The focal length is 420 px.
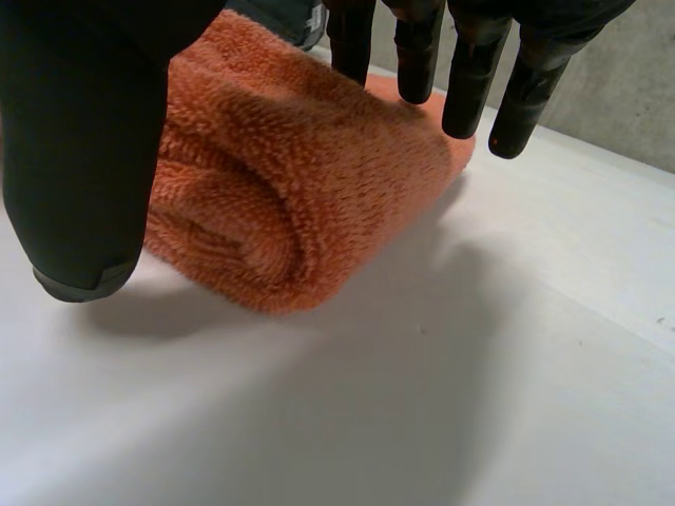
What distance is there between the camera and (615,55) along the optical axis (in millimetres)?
570

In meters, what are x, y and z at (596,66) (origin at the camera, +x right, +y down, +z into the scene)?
(0.375, -0.261, 0.588)

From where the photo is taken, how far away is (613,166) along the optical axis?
524 millimetres

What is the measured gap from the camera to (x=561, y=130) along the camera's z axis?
2.083 ft

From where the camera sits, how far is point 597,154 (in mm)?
561

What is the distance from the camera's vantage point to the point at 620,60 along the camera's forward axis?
1.863ft

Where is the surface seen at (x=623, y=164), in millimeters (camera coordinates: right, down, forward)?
(379, -111, 538)

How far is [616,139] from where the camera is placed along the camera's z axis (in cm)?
59.2

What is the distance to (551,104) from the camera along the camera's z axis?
63.6cm

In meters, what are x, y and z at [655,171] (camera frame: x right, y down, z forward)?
(0.423, -0.103, 0.541)

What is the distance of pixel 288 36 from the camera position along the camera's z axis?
574 mm

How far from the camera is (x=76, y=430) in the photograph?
0.569 ft
